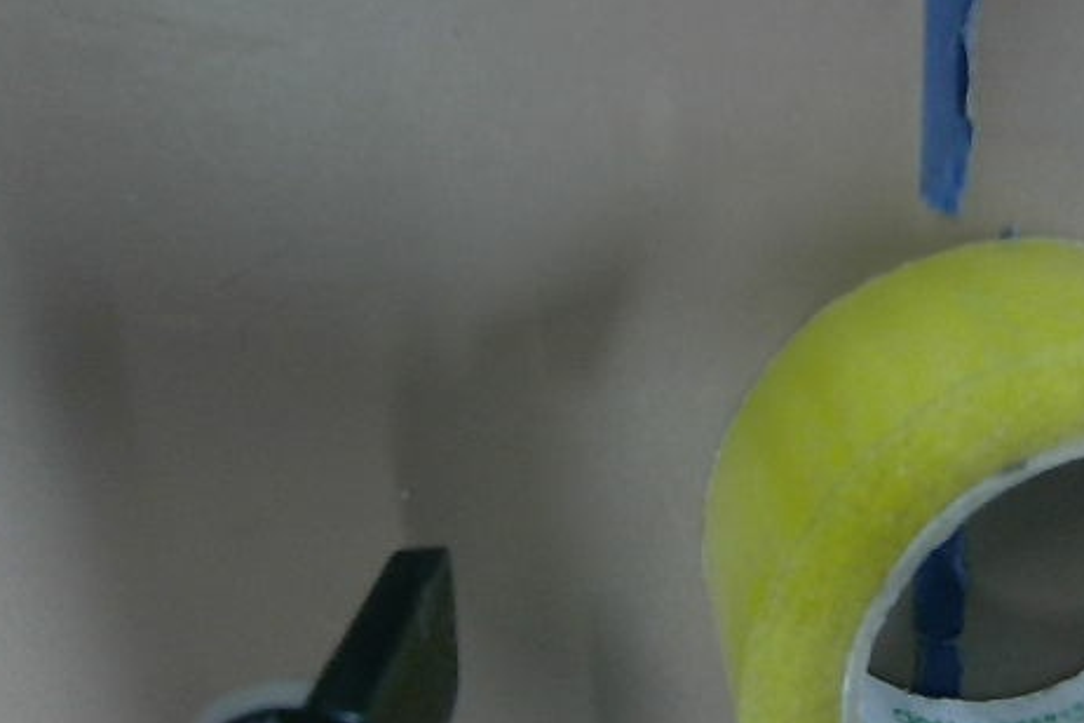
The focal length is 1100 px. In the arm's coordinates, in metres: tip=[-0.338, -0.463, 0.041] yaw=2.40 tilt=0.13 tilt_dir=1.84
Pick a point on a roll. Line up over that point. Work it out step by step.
Roll: at (981, 367)
Spot straight below the gripper: (780, 577)
Gap right in the picture: about 0.029 m
Gap up in the picture: about 0.031 m
Picture right, in the arm's axes = (cos(yaw), sin(yaw)) = (cos(2.40), sin(2.40)) = (-0.737, 0.675)
Picture up, in the arm's axes = (-sin(yaw), cos(yaw)) = (-0.675, -0.737)
Move = gap right * picture right + gap up * picture up = 0.029 * (-0.737, 0.675) + 0.031 * (-0.675, -0.737) = (-0.042, -0.003) m
Goal = tip + move = (-0.338, -0.463) + (-0.042, -0.003) = (-0.380, -0.466) m
Length of the move = sqrt((-0.042)^2 + (-0.003)^2) = 0.042 m
Already lined up (within 0.02 m)? 0.042 >= 0.02, so no
